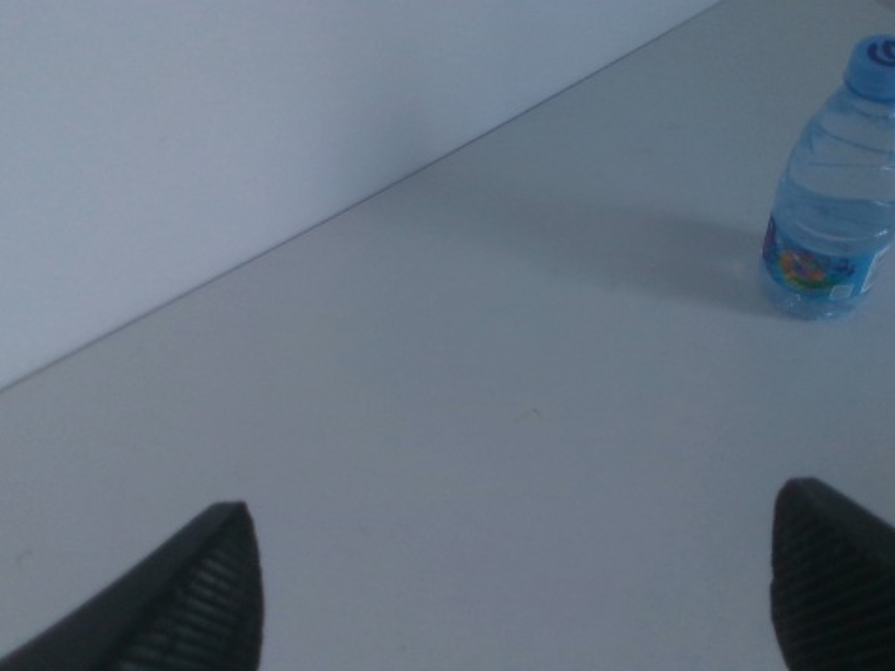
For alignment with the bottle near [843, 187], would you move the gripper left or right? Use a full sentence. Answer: Relative to the end effector, the bottle near [843, 187] falls on the right.
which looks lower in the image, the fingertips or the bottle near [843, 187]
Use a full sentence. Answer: The fingertips are lower in the image.
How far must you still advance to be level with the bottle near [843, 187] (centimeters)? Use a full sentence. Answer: The bottle near [843, 187] lies ahead of the gripper tips, along the gripper axis, by 31.7cm.
